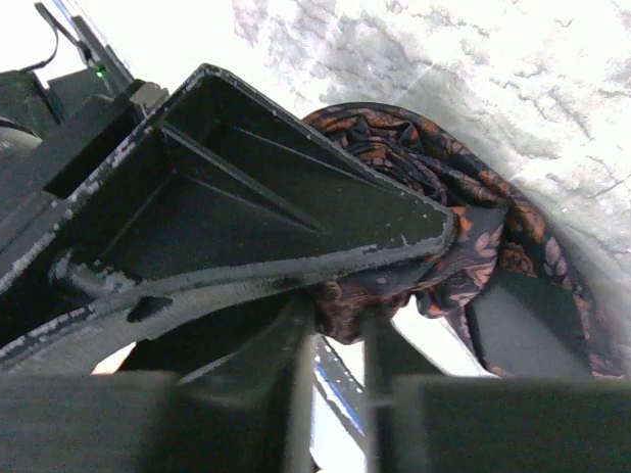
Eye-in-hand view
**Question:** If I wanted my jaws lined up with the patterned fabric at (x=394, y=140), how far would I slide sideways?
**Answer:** 0.017 m right

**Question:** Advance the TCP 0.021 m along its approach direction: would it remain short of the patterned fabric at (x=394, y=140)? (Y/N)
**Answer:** Y

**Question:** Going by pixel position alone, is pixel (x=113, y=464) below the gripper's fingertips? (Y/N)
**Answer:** Y

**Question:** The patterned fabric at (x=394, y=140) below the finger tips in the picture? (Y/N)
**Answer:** N

